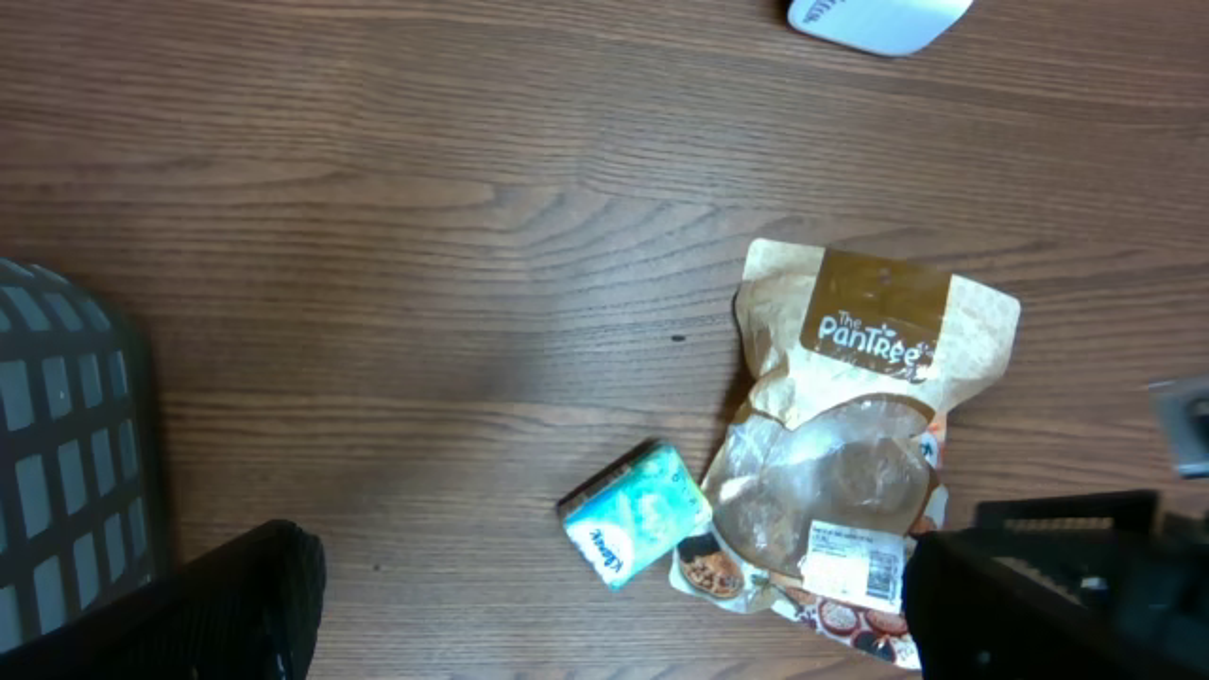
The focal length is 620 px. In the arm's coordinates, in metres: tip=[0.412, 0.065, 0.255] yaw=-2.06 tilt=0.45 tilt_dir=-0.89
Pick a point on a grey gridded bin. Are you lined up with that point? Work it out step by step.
Grey gridded bin: at (82, 490)
Where the gripper would land: (521, 381)
Error right in the picture: about -0.171 m
Error up in the picture: about -0.030 m
Picture right, in the arm's axes = (cos(yaw), sin(yaw)) = (cos(-2.06), sin(-2.06)) = (-0.470, -0.883)
Picture up, in the arm's axes = (-sin(yaw), cos(yaw)) = (0.883, -0.470)
Move = error right * picture right + error up * picture up = -0.171 * (-0.470, -0.883) + (-0.030) * (0.883, -0.470) = (0.054, 0.165) m
Target = tip + move = (0.412, 0.065) + (0.054, 0.165) = (0.466, 0.230) m
Distance to move = sqrt(0.054^2 + 0.165^2) = 0.174 m
Lined up (within 0.02 m)? 0.174 >= 0.02, so no
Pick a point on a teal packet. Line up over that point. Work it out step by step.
Teal packet: at (639, 507)
Where the gripper would land: (521, 381)
Error right in the picture: about 0.065 m
Error up in the picture: about -0.069 m
Picture right, in the arm's axes = (cos(yaw), sin(yaw)) = (cos(-2.06), sin(-2.06)) = (-0.470, -0.883)
Picture up, in the arm's axes = (-sin(yaw), cos(yaw)) = (0.883, -0.470)
Move = error right * picture right + error up * picture up = 0.065 * (-0.470, -0.883) + (-0.069) * (0.883, -0.470) = (-0.091, -0.025) m
Target = tip + move = (0.412, 0.065) + (-0.091, -0.025) = (0.321, 0.040) m
Distance to move = sqrt((-0.091)^2 + (-0.025)^2) = 0.094 m
Lined up to begin with (within 0.02 m)? 0.094 >= 0.02, so no
